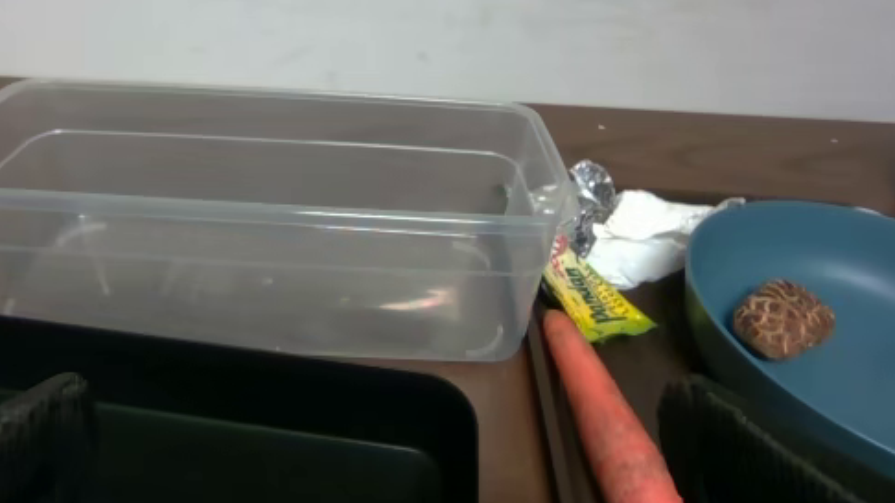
To line up with the plate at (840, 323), the gripper must shift right.
From the hand's current position, the black tray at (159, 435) is to the left.
Compared with the jaws, the carrot is off to the right.
The gripper's vertical error to the black tray, expressed in its own frame, is 14 centimeters down.
Counting only the direction the gripper points, the black tray is ahead of the jaw tips by 12 centimeters.
According to the wrist camera, the carrot sits relative to the claw's center line at 13 centimeters down.
Along where the gripper points, the separation between its tips and the carrot is 12 centimeters.
